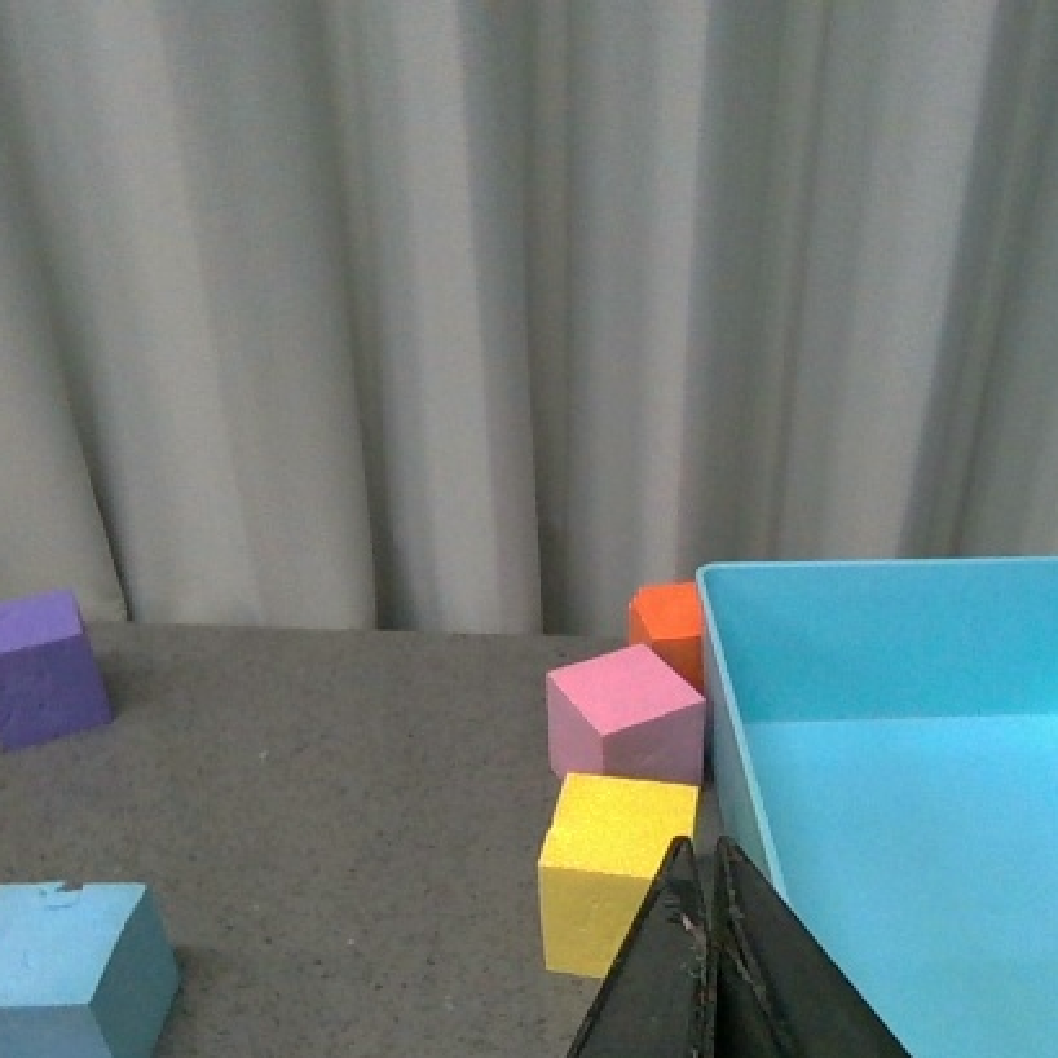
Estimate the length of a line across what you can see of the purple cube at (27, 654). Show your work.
Physical size ≈ 8.2 cm
Endpoints: (9, 600), (54, 735)
Apparent size = √((54 − 9)² + (735 − 600)²) = 142 px
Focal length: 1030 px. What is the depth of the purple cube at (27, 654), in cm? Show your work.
Distance from the camera = focal length × physical size ÷ apparent size = 1030 × 8.2 ÷ 142 = 59.5 cm
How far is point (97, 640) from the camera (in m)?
0.679
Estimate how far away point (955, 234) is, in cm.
54.8
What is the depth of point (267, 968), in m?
0.443
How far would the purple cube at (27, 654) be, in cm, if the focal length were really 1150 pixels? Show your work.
Distance from the camera = focal length × physical size ÷ apparent size = 1150 × 8.2 ÷ 142 = 66.4 cm
